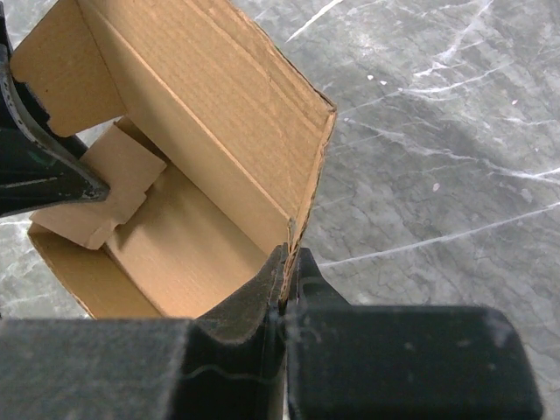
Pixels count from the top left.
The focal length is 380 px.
how far is the box located at (x=171, y=65) off the gripper centerline, left or right? A rough figure will do.
Left: 2 in.
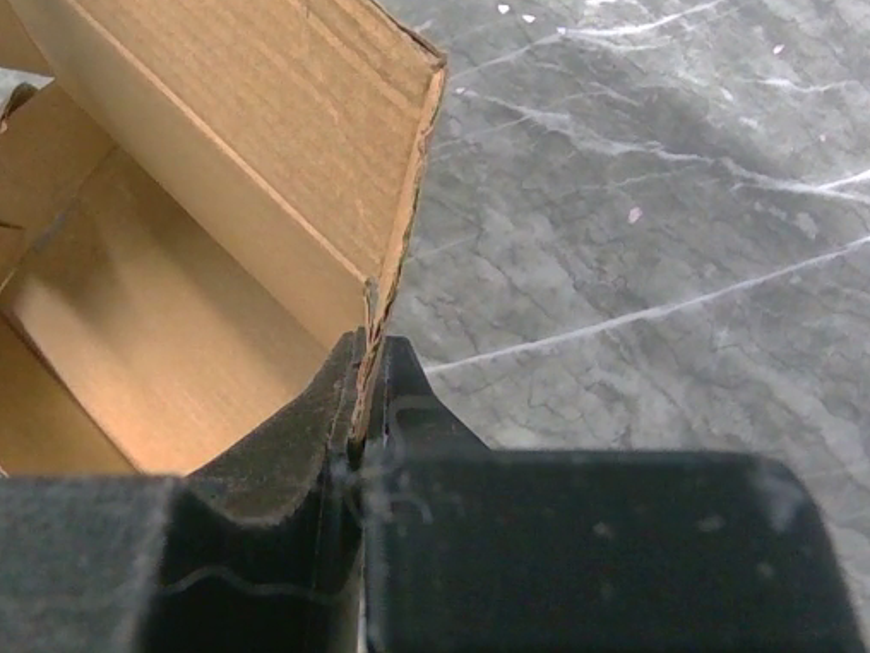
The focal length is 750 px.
how far is the box located at (x=165, y=223) off the gripper centerline, left or right? A rough figure will do.
Left: 4 in.
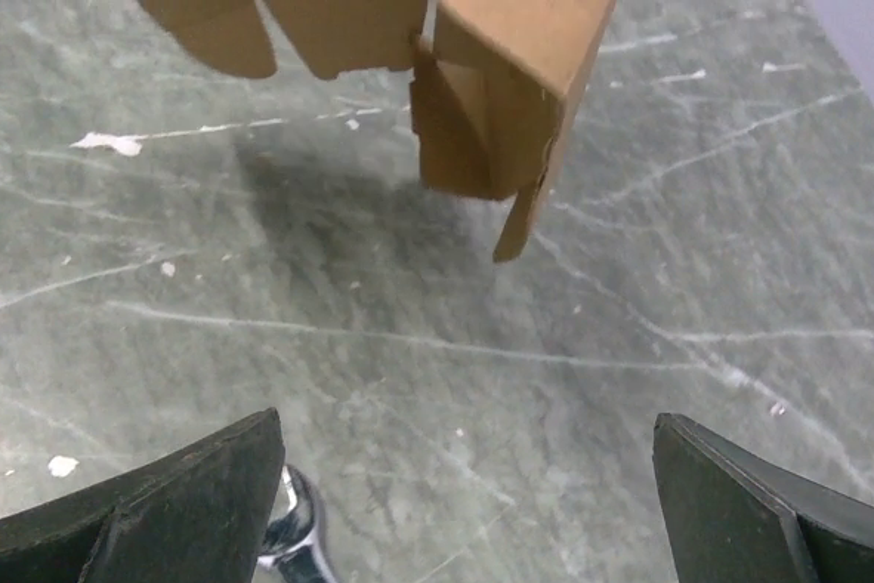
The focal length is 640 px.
how far is the wrench located at (x=290, y=554) off the gripper centerline, left or right? A rough figure will do.
Left: 3 in.
